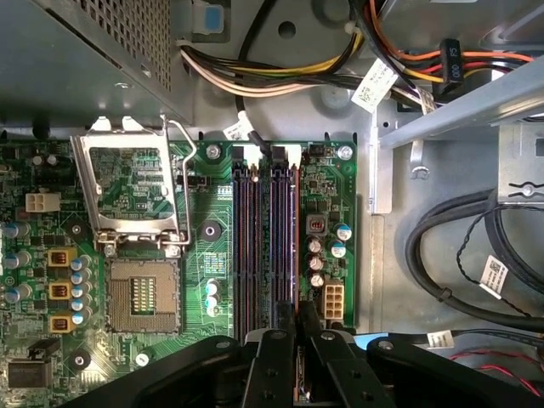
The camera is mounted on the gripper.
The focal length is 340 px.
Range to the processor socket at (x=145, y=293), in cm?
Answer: From the lens, the processor socket at (x=145, y=293) is about 18.7 cm away.
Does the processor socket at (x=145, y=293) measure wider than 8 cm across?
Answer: no
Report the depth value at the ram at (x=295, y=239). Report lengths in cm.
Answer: The distance from the camera to the ram at (x=295, y=239) comes out to 17.1 cm.
